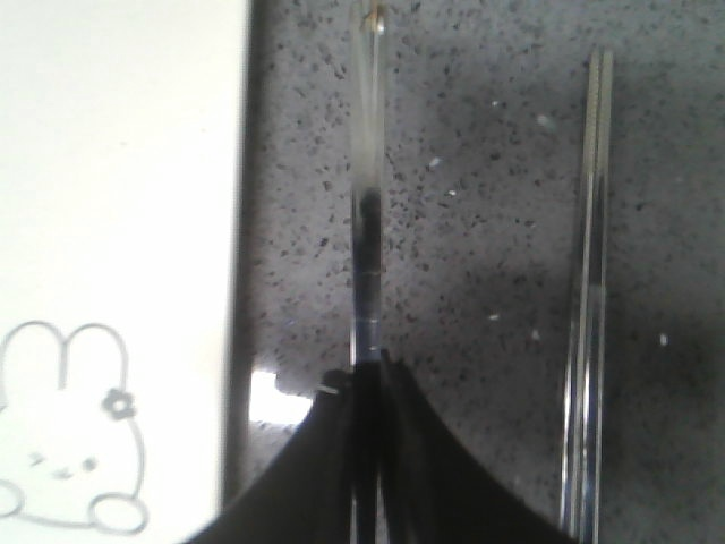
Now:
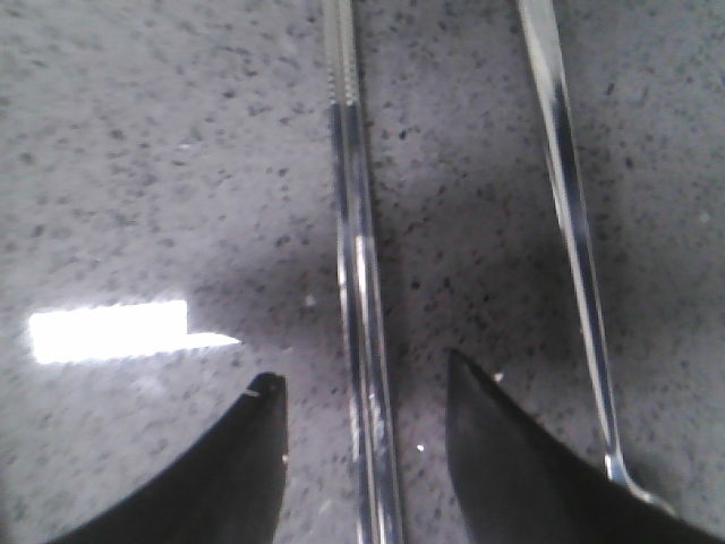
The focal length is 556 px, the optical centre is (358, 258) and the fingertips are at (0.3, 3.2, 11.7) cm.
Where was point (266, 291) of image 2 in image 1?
[499, 320]
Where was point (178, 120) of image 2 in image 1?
[450, 171]
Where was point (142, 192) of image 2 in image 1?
[410, 223]
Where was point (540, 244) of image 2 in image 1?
out of view
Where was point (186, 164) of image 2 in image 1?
[449, 206]
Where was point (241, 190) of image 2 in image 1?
[491, 233]
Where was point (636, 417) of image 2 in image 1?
out of view
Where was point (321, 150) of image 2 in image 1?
[565, 209]
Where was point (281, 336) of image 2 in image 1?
[506, 361]
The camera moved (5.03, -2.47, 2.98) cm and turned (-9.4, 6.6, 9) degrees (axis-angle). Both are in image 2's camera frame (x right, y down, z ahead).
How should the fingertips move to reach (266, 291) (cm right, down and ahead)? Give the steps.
Match in image 1: (499, 320)
Lens distortion: small
Without the rotation = (499, 320) rotated by (9.4, -6.6, -9) degrees = (433, 211)
Shift in x = 433 - 266 = 167 px
Pixels from centre = 433 - 358 = 75 px
Depth = (focal length * move right - pixels from centre * move ahead) / shift = (556 * 5.03 - 75 * 2.98) / 167 = (2796.68 - 223.5) / 167 = 2573.18 / 167 = 15.4 cm
Right of the camera = (x - centre x) * depth / focal length = (266 - 358) * 15.4 / 556 = -2.5 cm
Down from the camera = (y - centre y) * depth / focal length = (291 - 258) * 15.4 / 556 = 0.9 cm
Offset = (right, down, depth) - fingertips = (-2.5, 0.9, 15.4) - (0.3, 3.2, 11.7) = (-2.8, -2.3, 3.7) cm
Between the fingers? no
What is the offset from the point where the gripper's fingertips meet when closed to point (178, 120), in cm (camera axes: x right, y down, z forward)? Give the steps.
Match in image 1: (450, 171)
Lens distortion: small
Without the rotation = (450, 171) rotated by (9.4, -6.6, -9) degrees = (365, 67)
Shift in x = 365 - 178 = 187 px
Pixels from centre = 365 - 358 = 7 px
Depth = (focal length * move right - pixels from centre * move ahead) / shift = (556 * 5.03 - 7 * 2.98) / 187 = (2796.68 - 20.86) / 187 = 2775.82 / 187 = 14.8 cm
Right of the camera = (x - centre x) * depth / focal length = (178 - 358) * 14.8 / 556 = -4.8 cm
Down from the camera = (y - centre y) * depth / focal length = (120 - 258) * 14.8 / 556 = -3.7 cm
Offset = (right, down, depth) - fingertips = (-4.8, -3.7, 14.8) - (0.3, 3.2, 11.7) = (-5.1, -6.9, 3.1) cm
Between the fingers? no
